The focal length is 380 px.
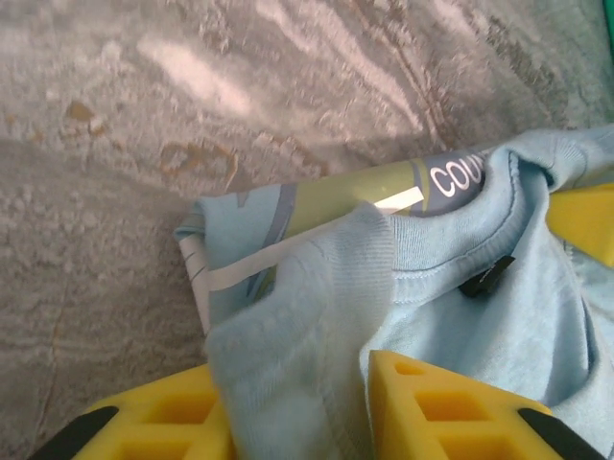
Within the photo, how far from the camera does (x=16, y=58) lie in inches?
3.16

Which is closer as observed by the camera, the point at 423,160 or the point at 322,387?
the point at 322,387

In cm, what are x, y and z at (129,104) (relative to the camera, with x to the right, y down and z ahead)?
(-4.6, -3.1, 9.3)

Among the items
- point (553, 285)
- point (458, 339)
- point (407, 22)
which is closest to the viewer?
point (458, 339)

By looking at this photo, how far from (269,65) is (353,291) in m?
0.080

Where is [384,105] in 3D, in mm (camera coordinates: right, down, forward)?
(30, -51, 154)

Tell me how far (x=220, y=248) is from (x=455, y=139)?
0.142 m

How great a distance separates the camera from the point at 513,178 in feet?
0.500

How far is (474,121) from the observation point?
0.198m

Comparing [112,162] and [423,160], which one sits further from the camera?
[423,160]

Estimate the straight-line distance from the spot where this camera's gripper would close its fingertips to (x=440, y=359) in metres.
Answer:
0.046

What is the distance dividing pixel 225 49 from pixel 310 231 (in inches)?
2.45

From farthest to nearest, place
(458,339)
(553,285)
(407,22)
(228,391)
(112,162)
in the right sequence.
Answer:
(407,22) > (553,285) > (458,339) > (112,162) > (228,391)

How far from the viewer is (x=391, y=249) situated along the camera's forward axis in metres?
0.094

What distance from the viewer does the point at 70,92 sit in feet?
0.281

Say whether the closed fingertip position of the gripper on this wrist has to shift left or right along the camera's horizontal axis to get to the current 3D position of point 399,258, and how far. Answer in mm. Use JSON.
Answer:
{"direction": "right", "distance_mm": 24}

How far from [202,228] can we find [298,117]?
0.178ft

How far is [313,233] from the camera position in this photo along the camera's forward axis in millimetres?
95

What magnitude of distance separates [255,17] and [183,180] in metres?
0.060

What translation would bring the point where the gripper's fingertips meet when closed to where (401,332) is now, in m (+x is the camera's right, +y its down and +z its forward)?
(0.026, -0.004, 0.020)

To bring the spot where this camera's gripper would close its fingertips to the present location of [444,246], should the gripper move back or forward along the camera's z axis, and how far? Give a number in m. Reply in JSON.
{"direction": "forward", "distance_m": 0.029}

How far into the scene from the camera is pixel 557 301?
142 mm

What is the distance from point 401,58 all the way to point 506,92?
99mm

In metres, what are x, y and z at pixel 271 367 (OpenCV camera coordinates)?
(-0.007, 0.023, 0.064)

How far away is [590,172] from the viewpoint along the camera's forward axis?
0.573 feet

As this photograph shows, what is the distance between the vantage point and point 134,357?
3.46 inches

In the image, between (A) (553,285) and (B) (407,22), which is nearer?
(A) (553,285)
